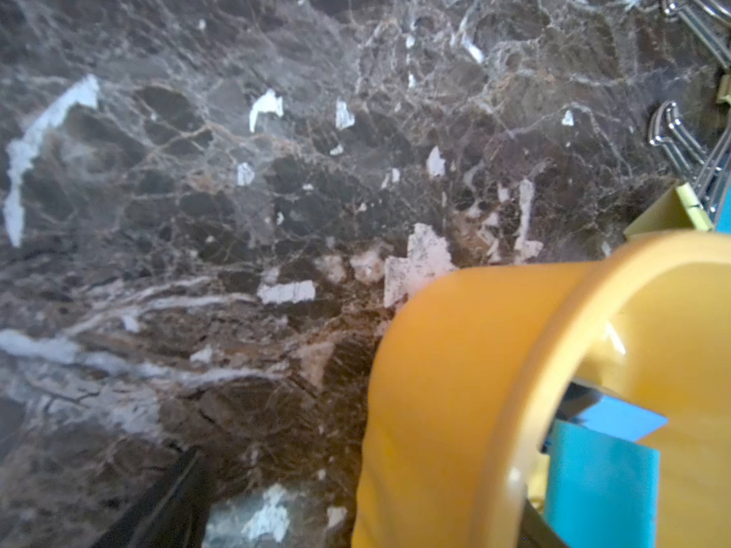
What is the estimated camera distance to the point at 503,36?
0.419 feet

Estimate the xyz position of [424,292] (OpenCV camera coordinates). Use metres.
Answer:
(0.018, 0.006, 0.108)

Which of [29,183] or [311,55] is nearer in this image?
[29,183]

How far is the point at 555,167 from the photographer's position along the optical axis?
0.145 m

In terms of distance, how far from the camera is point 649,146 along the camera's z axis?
0.562 ft

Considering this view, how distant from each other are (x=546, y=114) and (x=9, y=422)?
0.196 m

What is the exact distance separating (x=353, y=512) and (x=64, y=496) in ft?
0.278

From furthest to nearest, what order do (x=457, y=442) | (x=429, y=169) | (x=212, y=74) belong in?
(x=429, y=169) → (x=212, y=74) → (x=457, y=442)

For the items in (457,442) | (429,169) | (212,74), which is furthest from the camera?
(429,169)

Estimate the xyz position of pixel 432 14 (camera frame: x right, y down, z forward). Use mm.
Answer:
(22, -82, 114)

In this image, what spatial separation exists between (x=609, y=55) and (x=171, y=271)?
0.193 metres

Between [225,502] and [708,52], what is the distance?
0.288m

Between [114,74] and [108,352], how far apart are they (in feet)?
0.214

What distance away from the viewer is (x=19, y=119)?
6.7cm

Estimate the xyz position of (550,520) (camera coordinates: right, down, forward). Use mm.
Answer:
(53, 68, 101)

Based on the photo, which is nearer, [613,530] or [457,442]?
[457,442]

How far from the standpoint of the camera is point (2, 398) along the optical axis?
6.9 cm

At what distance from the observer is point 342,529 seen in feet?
0.366

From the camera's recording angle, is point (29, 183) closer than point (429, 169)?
Yes

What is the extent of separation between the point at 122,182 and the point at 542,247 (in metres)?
0.151

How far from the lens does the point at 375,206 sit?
0.358 ft

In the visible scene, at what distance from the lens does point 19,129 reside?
6.7 centimetres

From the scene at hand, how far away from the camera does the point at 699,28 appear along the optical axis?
0.592 feet
